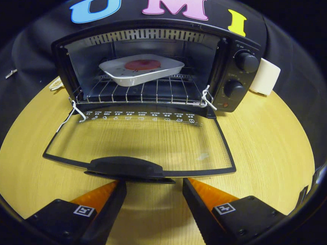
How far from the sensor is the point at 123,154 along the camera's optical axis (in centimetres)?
17.5

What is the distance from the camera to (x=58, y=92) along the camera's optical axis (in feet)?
1.03

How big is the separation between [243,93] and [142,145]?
0.689ft

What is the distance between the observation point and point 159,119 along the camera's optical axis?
23.4cm

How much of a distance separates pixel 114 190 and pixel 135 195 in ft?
0.14

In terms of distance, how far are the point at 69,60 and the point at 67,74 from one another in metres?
0.03

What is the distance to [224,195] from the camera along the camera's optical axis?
87 mm

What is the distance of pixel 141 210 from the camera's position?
0.386ft

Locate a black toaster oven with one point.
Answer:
(151, 65)

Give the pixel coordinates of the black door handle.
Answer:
(125, 167)

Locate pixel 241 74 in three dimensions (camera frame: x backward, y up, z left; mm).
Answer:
(-162, 93, -130)

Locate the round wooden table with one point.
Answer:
(269, 141)

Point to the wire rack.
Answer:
(136, 92)

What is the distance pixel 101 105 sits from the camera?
0.780ft

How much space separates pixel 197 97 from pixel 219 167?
0.474 ft

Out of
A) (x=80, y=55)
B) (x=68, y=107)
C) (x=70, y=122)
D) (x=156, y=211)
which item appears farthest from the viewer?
(x=68, y=107)

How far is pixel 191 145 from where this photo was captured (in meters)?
0.20

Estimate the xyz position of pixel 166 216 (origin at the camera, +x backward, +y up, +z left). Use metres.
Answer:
(-0.112, -0.136, -0.007)

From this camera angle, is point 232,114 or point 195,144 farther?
point 232,114

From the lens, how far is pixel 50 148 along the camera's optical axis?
0.523 feet

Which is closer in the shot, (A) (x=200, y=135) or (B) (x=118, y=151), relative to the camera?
(B) (x=118, y=151)
